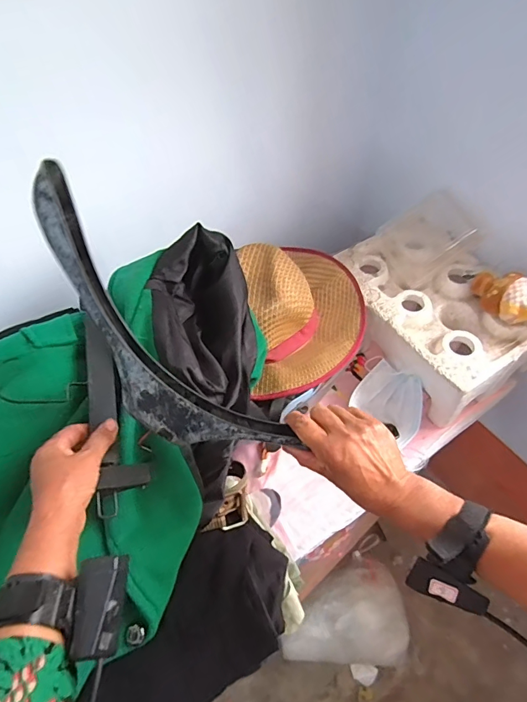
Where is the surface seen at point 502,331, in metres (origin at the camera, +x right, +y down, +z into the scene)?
(0.391, -0.031, 0.700)

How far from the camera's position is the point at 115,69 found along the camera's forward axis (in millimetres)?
900

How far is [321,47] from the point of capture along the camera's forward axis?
859 millimetres

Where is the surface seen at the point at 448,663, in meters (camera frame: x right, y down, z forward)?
(0.502, 0.852, 1.120)

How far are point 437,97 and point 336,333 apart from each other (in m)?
0.480

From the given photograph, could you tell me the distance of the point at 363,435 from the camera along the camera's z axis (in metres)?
0.422

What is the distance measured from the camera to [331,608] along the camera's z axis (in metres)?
0.997

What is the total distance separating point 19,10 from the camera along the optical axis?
0.806 m

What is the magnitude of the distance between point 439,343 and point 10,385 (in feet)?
1.978

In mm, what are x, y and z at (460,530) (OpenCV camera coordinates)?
(174, 160, 370)

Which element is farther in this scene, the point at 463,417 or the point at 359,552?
the point at 359,552

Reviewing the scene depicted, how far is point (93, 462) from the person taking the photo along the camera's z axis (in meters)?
0.436

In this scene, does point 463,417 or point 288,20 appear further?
point 288,20

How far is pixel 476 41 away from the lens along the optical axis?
2.325ft

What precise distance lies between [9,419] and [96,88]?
2.409 feet

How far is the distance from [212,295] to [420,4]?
2.000ft

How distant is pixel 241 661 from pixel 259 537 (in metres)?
0.149

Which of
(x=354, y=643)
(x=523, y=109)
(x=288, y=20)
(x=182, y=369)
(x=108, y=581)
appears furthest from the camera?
(x=354, y=643)

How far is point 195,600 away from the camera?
509mm

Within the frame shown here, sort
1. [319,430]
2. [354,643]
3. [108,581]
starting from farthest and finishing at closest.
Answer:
[354,643] > [319,430] > [108,581]

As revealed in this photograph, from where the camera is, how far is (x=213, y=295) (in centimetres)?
60.1

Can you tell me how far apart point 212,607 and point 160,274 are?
0.414 m

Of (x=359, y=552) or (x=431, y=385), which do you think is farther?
(x=359, y=552)
